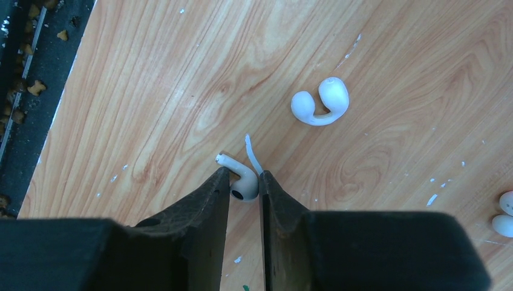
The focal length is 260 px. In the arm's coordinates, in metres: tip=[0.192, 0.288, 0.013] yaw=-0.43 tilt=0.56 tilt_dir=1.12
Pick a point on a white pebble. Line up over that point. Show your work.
White pebble: pixel (497, 225)
Spot straight below the gripper: (243, 175)
Gap right in the image ≈ 0.148 m
Gap up in the image ≈ -0.030 m
Image right, in the arm's axes = (cos(yaw), sin(yaw)) = (cos(-0.43), sin(-0.43)) = (0.909, -0.417)
Image up, in the arm's axes = (-sin(yaw), cos(yaw)) = (0.417, 0.909)
Move = gap right × image right + gap up × image up = 0.148 × (0.909, -0.417) + (-0.030) × (0.417, 0.909) = (0.122, -0.089) m
Goal = tip + move = (0.192, 0.288) + (0.122, -0.089) = (0.314, 0.199) m
Distance to move = √(0.122² + (-0.089)²) = 0.151 m
Lined up already (within 0.02 m)? 0.151 ≥ 0.02, so no
